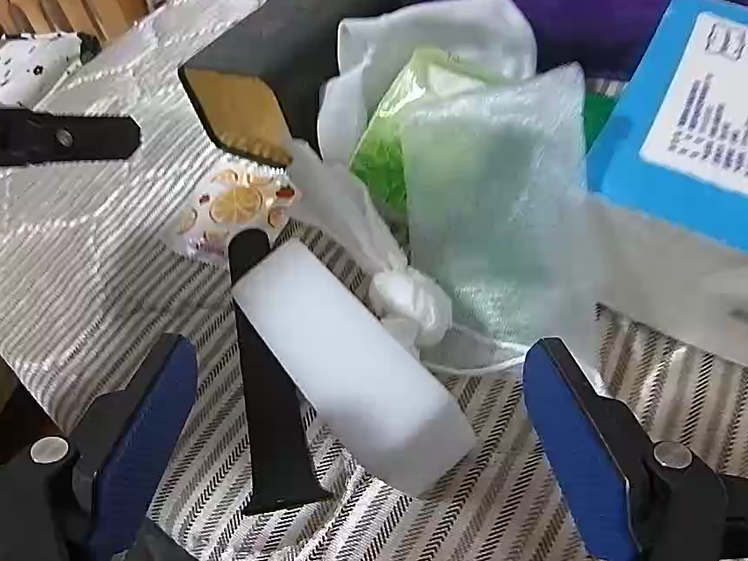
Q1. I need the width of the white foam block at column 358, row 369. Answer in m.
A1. 0.030 metres

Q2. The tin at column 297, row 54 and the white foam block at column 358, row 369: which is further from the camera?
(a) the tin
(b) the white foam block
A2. a

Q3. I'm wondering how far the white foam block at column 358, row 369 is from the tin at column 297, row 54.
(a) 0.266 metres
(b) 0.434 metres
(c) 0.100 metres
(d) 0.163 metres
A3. d

